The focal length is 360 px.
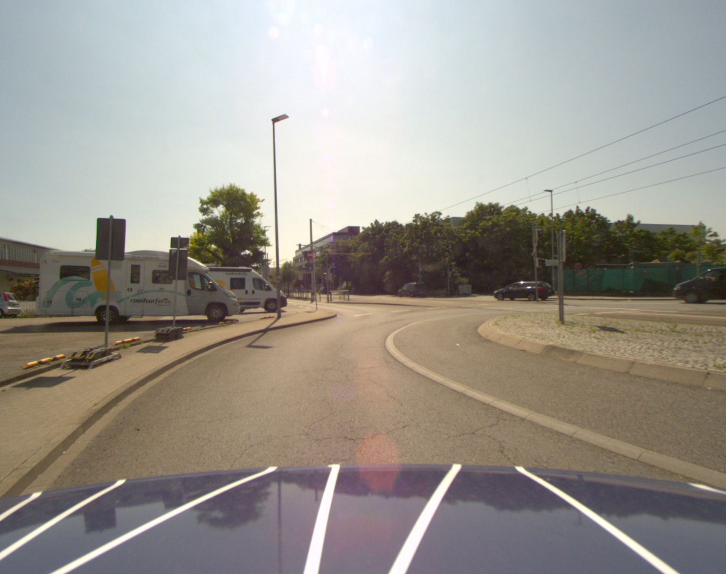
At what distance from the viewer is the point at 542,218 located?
157ft

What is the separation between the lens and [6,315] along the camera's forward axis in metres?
18.1

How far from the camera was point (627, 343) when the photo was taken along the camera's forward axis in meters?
7.57

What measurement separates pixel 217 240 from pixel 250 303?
2271cm

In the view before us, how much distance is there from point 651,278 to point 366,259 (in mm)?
40052

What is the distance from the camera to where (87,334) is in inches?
431

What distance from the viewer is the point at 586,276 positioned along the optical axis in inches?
1205

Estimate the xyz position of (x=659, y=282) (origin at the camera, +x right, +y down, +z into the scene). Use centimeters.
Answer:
(2115, -30, 2753)

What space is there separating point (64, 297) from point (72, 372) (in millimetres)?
7697

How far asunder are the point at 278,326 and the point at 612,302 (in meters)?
20.6

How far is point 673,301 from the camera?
22285 millimetres

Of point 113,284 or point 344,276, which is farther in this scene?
point 344,276

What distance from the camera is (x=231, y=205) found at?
40.0 m

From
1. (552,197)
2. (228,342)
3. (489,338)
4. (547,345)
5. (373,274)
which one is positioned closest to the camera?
(547,345)

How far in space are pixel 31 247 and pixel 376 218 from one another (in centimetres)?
5163

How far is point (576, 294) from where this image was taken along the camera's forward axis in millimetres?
31166

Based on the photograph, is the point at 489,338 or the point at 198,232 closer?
the point at 489,338

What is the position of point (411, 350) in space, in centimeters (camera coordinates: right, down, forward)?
(105, 143, 821)

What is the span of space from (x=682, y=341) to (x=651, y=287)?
24.6 metres

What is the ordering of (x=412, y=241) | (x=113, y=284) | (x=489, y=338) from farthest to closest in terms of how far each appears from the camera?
(x=412, y=241), (x=113, y=284), (x=489, y=338)

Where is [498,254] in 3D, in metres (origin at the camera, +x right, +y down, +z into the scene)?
(17.08, -4.21, 47.42)

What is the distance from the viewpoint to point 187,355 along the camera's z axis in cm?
829

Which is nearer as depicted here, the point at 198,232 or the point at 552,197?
the point at 552,197
